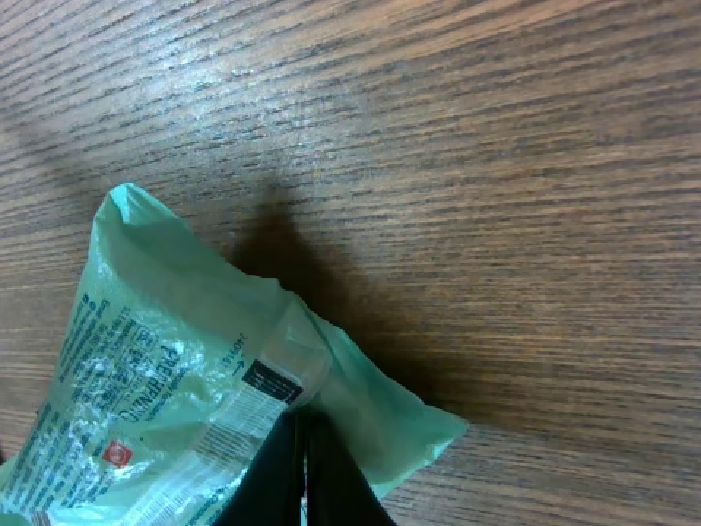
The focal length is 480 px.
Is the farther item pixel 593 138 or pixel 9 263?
pixel 9 263

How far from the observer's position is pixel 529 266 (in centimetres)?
8.5

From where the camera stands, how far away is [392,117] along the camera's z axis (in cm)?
8.7

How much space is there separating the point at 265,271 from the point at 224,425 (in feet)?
0.113

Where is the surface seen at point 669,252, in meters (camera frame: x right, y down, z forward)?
(0.048, -0.002, 0.077)

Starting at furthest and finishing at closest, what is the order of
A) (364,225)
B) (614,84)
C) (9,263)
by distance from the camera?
(9,263), (364,225), (614,84)

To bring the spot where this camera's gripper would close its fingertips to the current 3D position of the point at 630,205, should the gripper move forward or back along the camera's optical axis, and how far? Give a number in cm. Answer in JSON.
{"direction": "back", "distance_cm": 1.7}

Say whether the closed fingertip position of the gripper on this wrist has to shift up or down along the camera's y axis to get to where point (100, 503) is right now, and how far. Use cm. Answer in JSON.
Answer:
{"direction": "down", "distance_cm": 1.8}

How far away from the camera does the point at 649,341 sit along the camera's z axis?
0.081m

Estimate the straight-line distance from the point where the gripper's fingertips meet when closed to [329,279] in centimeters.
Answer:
3.2

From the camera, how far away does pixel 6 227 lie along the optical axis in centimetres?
14.1

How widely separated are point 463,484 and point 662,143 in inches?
2.89

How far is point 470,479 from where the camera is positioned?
101mm

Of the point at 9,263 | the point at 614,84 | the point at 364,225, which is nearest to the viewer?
the point at 614,84

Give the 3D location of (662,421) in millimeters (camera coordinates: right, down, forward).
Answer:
(52, 27, 84)

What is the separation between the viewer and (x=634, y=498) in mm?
89

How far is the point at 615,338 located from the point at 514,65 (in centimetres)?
4.8

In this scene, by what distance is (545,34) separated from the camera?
75mm

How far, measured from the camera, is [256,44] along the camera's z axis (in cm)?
9.2

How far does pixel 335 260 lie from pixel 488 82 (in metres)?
0.043

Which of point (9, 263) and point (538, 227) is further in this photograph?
point (9, 263)

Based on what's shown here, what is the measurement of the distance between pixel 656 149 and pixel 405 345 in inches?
2.11

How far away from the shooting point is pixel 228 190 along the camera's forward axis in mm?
104

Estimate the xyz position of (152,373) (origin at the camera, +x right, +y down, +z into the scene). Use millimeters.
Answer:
(-38, 21, 88)

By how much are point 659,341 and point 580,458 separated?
2.6 cm

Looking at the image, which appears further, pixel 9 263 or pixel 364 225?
pixel 9 263

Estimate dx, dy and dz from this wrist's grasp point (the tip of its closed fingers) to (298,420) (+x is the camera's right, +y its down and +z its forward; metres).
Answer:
(-0.001, -0.006, -0.008)
